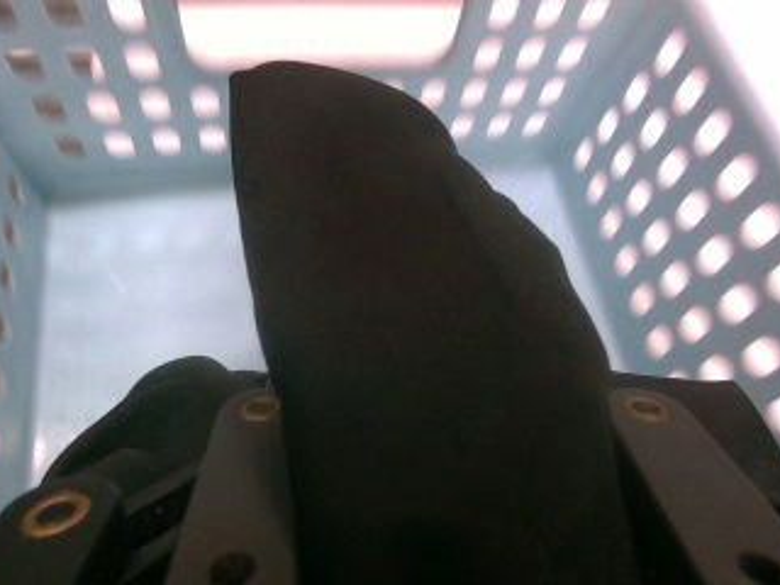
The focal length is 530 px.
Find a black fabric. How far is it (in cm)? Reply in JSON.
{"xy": [435, 354], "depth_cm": 7.5}
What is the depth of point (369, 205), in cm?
9.5
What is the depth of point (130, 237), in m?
0.184
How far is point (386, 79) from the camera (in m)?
0.169
